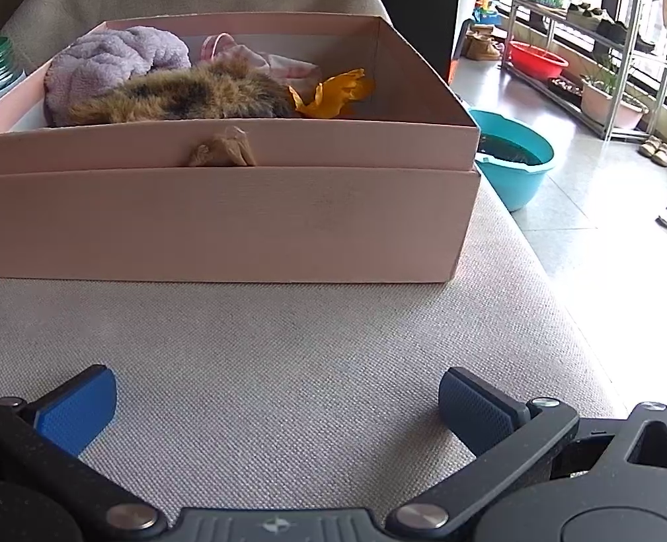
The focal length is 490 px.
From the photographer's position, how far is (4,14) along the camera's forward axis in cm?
75.1

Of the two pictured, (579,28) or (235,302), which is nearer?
(235,302)

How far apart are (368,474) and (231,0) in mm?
370

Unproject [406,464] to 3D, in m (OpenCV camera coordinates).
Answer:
(0.023, 0.057, 0.138)

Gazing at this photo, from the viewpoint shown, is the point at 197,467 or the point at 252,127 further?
the point at 252,127

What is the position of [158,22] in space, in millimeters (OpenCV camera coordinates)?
(-115, -170, 290)

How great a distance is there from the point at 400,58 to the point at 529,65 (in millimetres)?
2419

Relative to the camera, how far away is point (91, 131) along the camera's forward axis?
14.5 cm

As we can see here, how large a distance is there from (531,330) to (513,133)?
133.1cm

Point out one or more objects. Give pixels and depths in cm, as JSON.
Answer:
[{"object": "lilac towel", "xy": [121, 63], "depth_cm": 20.7}, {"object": "pink box", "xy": [217, 225], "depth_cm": 17.2}]

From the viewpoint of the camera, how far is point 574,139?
1.768m

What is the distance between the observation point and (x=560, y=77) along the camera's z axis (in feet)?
7.324

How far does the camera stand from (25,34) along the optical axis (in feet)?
1.063

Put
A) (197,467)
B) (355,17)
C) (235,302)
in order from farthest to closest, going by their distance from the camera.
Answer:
1. (355,17)
2. (235,302)
3. (197,467)

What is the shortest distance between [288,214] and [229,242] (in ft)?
0.081

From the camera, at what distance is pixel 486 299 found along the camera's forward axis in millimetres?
195

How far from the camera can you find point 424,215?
0.177m

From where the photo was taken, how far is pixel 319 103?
22.7 centimetres
